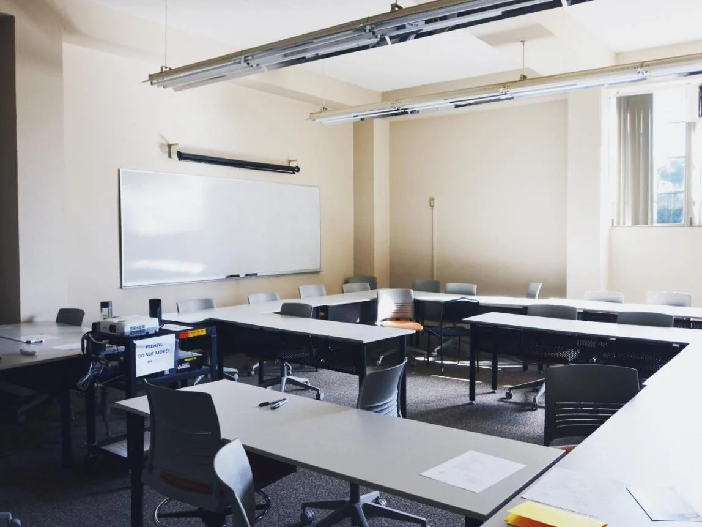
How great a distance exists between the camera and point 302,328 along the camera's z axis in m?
4.87

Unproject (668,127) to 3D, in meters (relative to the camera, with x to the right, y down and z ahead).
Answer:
(3.94, -1.69, 7.36)

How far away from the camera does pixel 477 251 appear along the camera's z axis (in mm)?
8594

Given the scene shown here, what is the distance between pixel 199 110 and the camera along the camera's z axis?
686 cm

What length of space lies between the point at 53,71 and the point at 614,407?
5210 millimetres

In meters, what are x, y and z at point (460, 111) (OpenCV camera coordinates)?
(1.58, -2.18, 8.55)

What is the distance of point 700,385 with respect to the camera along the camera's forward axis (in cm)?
304

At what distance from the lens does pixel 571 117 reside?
24.4ft

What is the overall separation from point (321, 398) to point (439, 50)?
415 centimetres

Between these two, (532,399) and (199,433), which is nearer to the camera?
(199,433)

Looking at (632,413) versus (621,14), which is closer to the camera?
(632,413)

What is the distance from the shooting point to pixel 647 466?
2011 millimetres

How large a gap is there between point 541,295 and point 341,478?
6544 mm

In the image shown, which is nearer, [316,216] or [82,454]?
[82,454]

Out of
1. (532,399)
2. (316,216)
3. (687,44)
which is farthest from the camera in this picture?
(316,216)

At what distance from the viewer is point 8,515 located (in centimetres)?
298

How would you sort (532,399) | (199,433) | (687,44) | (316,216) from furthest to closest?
(316,216), (687,44), (532,399), (199,433)

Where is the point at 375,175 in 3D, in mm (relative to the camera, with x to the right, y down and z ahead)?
(364, -1326, 8960)

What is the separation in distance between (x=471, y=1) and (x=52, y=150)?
3928 mm

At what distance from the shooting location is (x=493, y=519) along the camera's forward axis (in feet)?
5.48

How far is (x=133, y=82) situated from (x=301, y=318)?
308 centimetres

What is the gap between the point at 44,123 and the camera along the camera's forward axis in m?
5.27

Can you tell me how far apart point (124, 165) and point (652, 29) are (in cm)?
577
